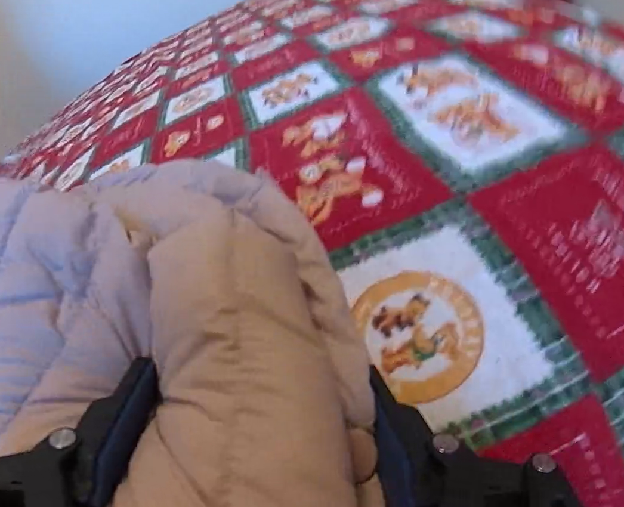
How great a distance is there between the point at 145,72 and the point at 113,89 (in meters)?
0.161

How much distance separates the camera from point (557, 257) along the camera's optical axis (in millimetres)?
120

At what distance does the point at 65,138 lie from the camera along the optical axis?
0.596 meters

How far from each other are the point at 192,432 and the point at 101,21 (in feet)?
7.289

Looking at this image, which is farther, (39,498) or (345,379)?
(345,379)

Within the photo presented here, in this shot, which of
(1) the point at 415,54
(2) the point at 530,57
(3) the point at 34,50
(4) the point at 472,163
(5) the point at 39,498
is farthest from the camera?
(3) the point at 34,50

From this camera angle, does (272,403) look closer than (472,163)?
Yes

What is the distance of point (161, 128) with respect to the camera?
1.163 feet

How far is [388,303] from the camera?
0.451 feet

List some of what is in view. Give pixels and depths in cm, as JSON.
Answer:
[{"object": "jacket", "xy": [240, 347], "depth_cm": 8.6}]

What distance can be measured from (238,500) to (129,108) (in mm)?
555

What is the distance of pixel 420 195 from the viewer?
6.59 inches

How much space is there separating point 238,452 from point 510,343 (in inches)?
3.70

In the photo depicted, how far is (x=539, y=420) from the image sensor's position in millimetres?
89

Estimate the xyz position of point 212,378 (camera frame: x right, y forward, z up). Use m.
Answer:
(-0.023, 0.082, -0.030)

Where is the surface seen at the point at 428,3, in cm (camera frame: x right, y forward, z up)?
(15.9, 36.5, 31.3)

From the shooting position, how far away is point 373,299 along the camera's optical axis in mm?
142

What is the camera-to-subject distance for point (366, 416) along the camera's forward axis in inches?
3.77
